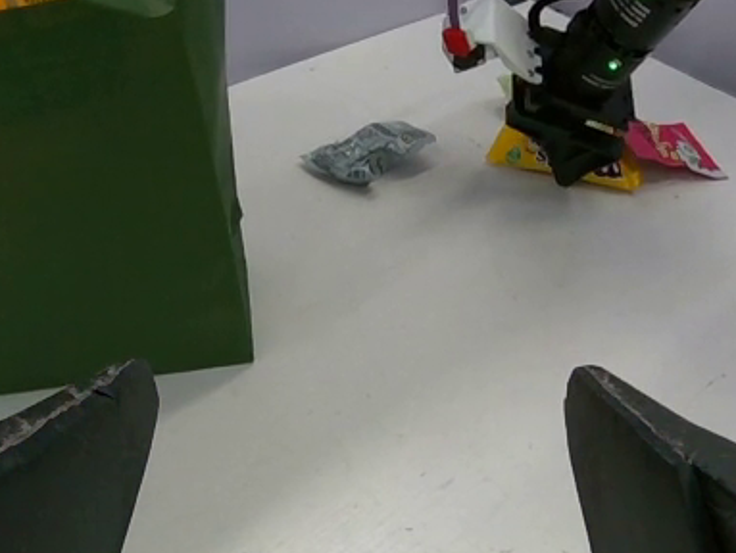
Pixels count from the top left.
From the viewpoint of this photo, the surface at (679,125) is 29 inches away.
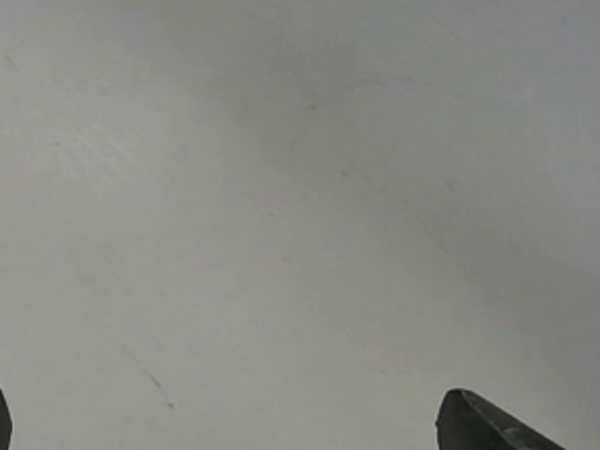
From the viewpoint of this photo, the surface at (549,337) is 13 inches away.
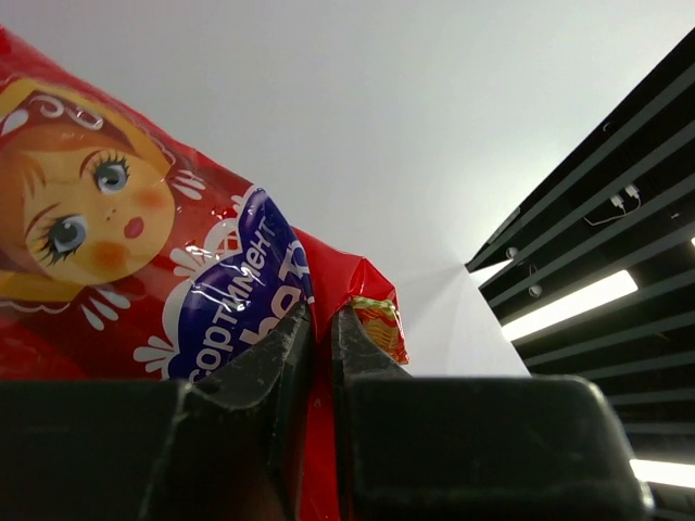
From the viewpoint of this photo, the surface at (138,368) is 5 inches away.
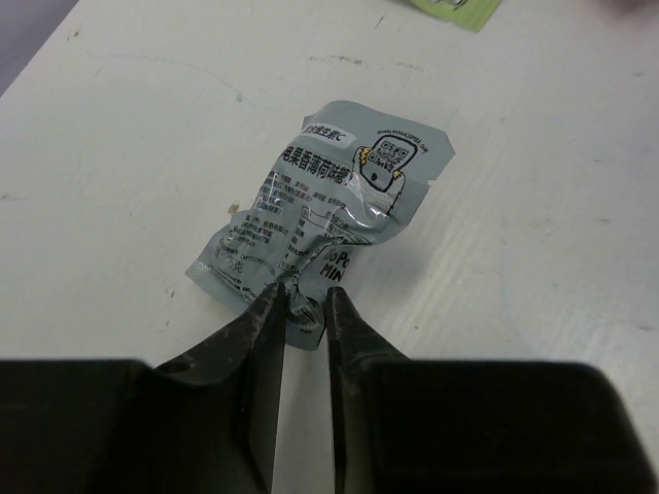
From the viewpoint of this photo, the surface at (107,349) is 8 inches away.
